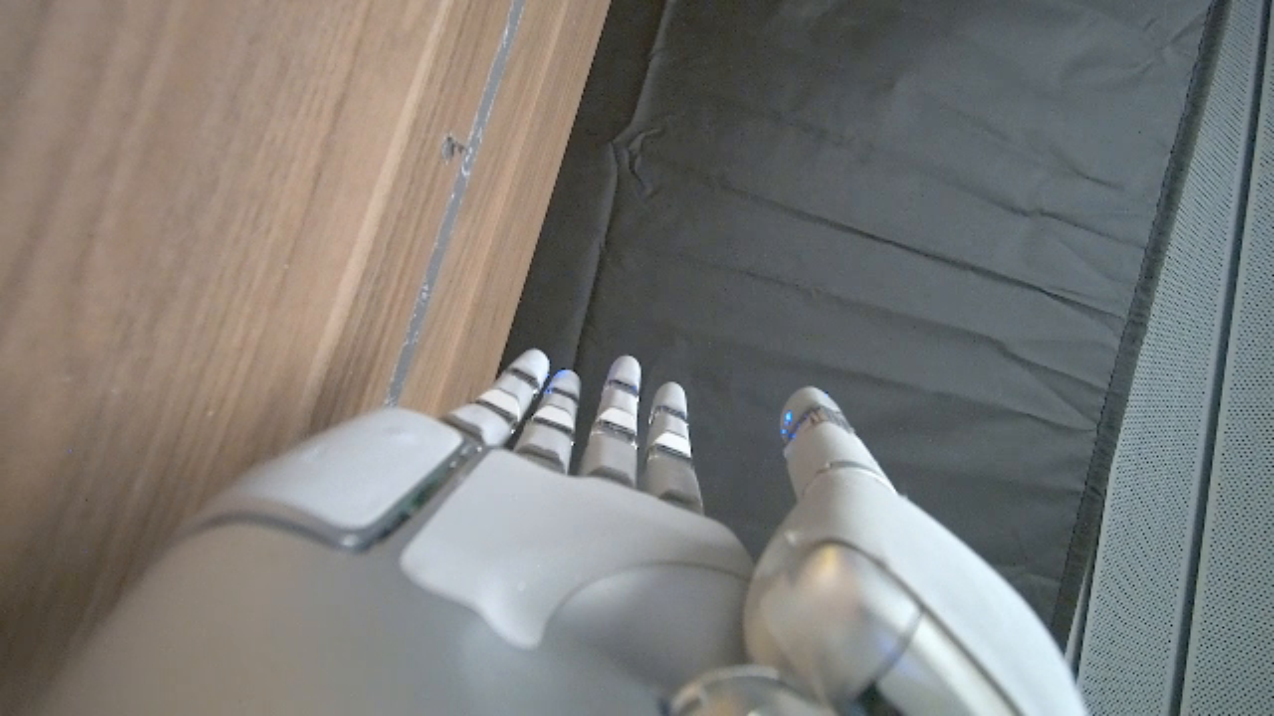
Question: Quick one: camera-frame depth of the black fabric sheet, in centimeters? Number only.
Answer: 59.5

